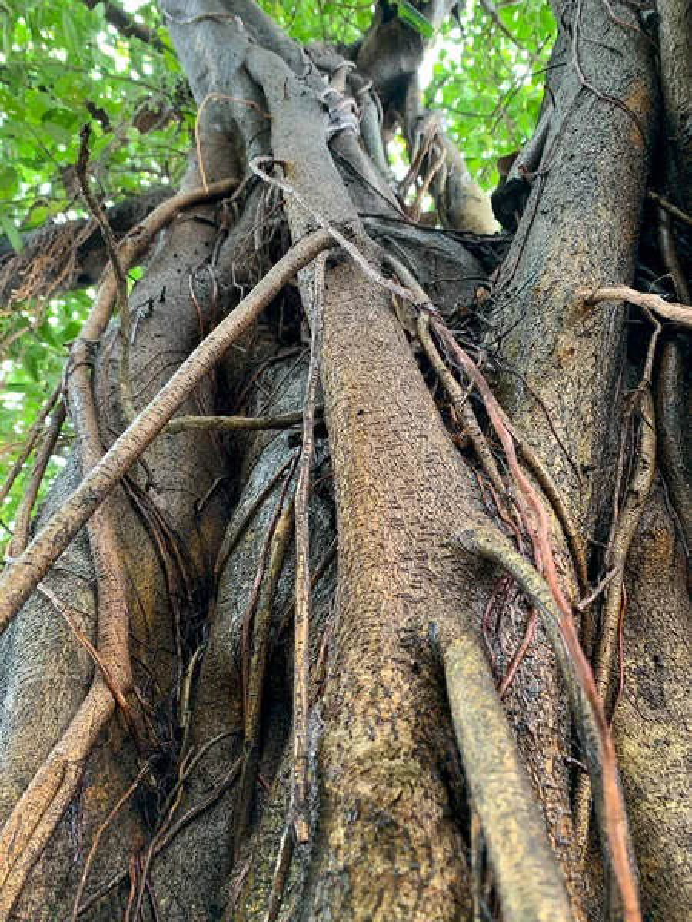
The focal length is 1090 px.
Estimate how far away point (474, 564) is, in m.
1.816
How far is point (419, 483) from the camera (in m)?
1.967
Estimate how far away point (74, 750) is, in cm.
199.5
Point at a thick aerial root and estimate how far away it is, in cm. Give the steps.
Location: (503, 793)
Edges: (454, 640), (540, 919)
Size in the image = √((540 - 454)² + (919 - 640)²) = 292 px
Real size ≈ 37.0 cm
Distance = focal length · real size / size in the image = 1090 · 37.0 / 292 = 138.1 cm
